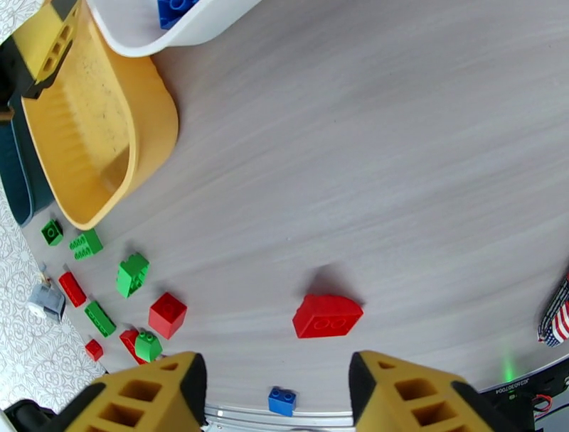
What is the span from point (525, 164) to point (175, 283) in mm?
340

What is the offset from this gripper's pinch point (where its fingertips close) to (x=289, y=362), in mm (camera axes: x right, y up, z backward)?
(6, -104, -203)

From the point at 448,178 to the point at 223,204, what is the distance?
0.170m

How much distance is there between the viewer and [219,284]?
281 mm

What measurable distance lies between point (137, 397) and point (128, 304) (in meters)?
0.361

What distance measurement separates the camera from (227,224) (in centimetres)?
24.8

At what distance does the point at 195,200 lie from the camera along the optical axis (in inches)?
9.84

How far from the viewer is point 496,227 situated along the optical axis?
167 millimetres

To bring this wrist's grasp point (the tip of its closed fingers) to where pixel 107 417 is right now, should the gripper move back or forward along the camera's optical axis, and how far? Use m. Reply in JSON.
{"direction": "back", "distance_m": 0.041}

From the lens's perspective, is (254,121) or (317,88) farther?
(254,121)

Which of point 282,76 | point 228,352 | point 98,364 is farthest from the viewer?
point 98,364

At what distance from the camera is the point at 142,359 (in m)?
0.393

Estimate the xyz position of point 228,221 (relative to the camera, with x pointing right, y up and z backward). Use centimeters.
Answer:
(-4.4, -0.2, -24.6)

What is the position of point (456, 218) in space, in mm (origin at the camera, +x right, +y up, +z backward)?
(118, 0, -177)

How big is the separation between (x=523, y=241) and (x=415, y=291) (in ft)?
0.316

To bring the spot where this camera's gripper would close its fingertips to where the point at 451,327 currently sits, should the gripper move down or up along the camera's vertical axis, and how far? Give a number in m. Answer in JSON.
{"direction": "down", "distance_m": 0.042}

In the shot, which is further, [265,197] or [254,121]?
[265,197]

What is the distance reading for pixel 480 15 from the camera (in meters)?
0.116

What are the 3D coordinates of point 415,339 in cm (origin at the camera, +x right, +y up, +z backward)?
(11.6, -10.5, -22.6)

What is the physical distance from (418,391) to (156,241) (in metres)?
0.282

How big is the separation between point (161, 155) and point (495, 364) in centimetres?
35.8

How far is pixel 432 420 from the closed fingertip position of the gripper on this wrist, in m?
0.050

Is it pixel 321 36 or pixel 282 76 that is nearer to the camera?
pixel 321 36

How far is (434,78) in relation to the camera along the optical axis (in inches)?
5.82

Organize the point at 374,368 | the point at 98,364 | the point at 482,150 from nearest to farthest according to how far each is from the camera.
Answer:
the point at 374,368, the point at 482,150, the point at 98,364

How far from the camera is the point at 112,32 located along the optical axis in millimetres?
138

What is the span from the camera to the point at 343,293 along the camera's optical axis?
9.18 inches
